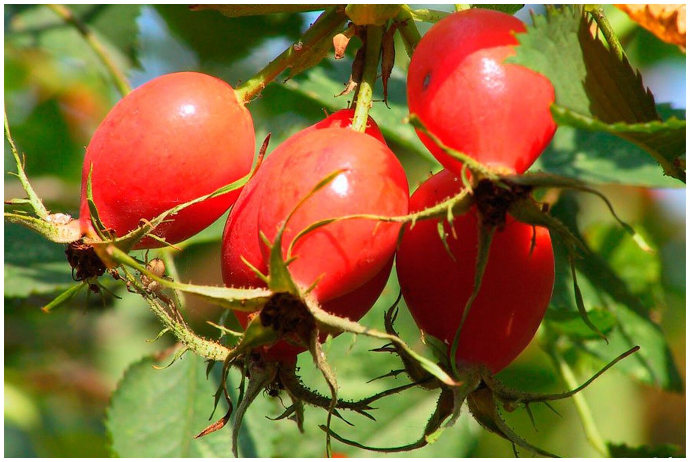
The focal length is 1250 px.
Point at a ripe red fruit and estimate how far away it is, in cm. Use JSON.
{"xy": [333, 239], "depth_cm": 11.0}
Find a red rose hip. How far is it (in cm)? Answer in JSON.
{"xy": [455, 281], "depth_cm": 11.7}
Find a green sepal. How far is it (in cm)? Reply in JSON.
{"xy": [202, 291], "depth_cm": 11.1}
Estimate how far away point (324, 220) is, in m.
0.109
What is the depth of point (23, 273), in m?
0.167
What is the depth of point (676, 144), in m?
0.114
